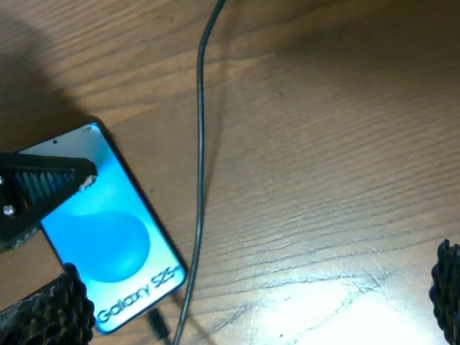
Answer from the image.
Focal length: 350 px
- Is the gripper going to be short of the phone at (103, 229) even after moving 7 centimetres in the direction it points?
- Yes.
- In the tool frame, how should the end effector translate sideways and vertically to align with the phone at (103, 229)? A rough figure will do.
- Left by 12 centimetres and down by 9 centimetres.
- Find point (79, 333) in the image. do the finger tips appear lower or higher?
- Higher.
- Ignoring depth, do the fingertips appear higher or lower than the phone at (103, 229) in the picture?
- Lower.
